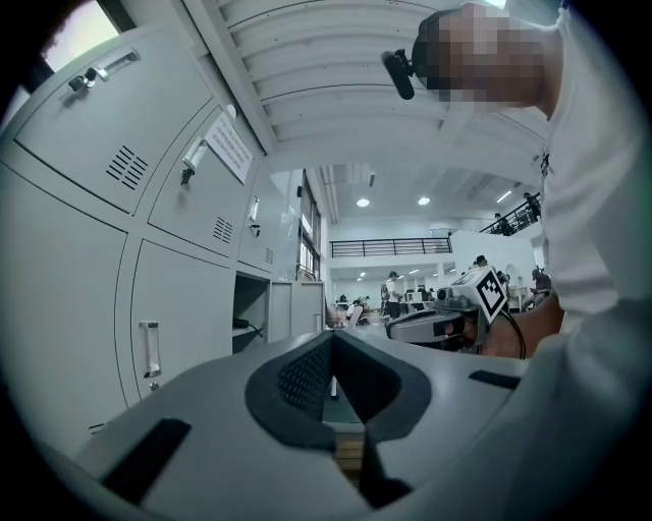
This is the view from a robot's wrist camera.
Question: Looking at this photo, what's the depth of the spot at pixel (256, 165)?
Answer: Around 55.4 centimeters.

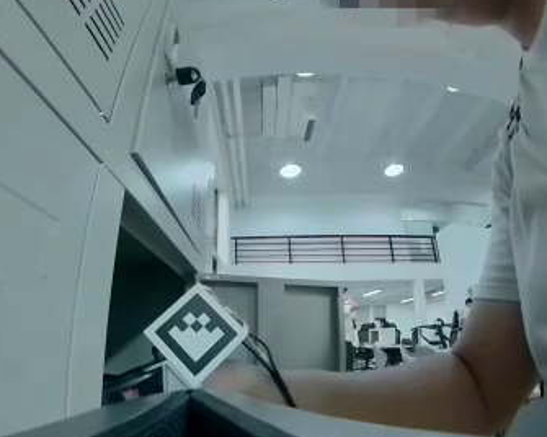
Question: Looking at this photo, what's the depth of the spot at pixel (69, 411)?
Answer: Around 6.1 centimeters.

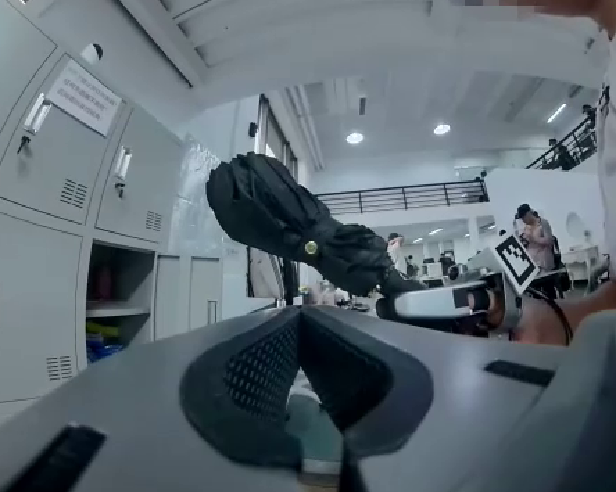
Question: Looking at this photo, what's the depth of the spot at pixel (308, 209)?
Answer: Around 22.4 centimeters.

